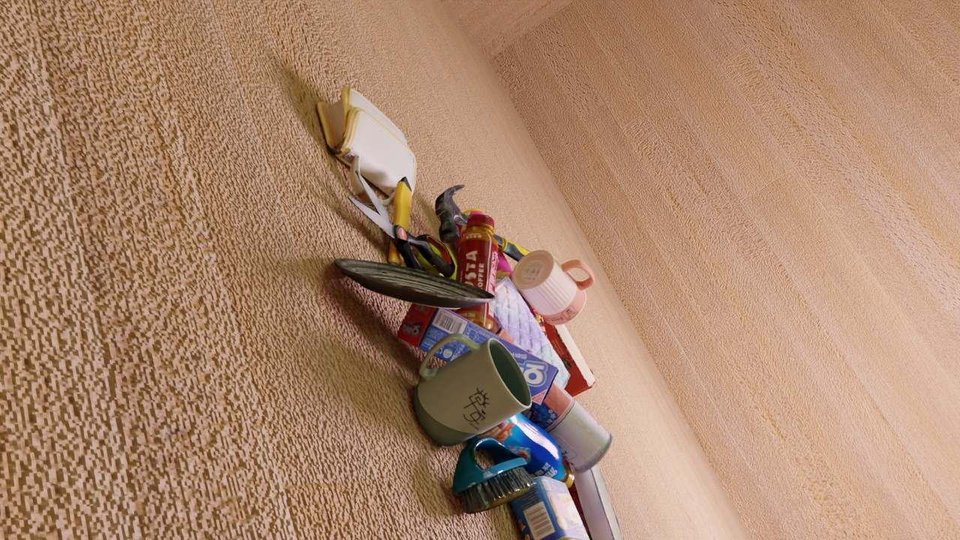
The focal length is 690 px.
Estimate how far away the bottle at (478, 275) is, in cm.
96.3
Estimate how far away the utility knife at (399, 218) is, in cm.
93.0
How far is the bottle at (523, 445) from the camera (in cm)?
86.5
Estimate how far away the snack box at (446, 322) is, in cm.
82.5
